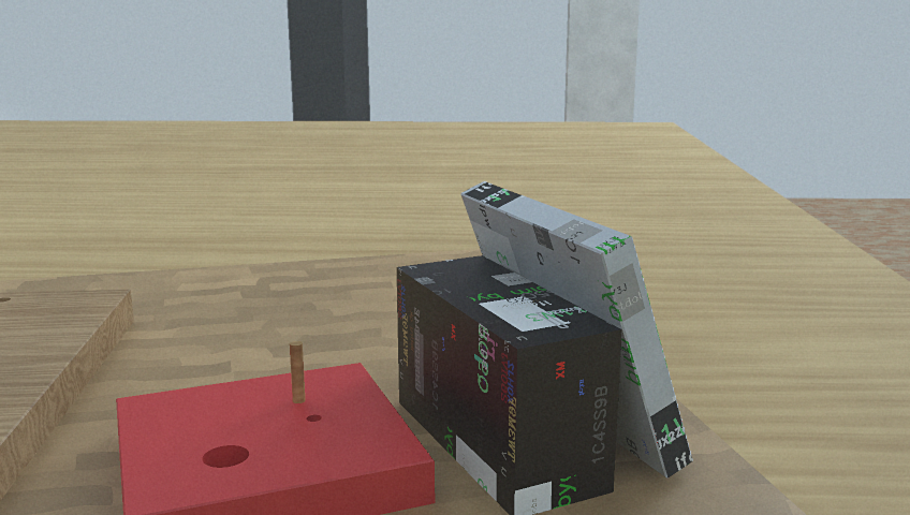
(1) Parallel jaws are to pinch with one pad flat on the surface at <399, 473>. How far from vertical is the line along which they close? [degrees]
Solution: 89
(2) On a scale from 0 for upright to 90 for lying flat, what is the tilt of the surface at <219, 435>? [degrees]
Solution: 90
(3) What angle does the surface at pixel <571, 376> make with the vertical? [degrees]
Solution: 0
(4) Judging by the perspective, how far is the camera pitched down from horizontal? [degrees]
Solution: 16
